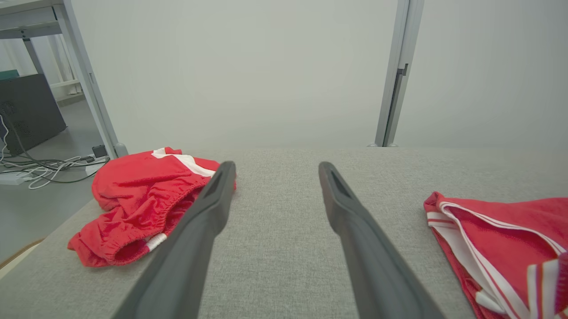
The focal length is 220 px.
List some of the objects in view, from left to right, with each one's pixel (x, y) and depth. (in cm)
1. white power strip: [90, 169]; 113.3 cm
2. folded red shirt: [143, 196]; 28.4 cm

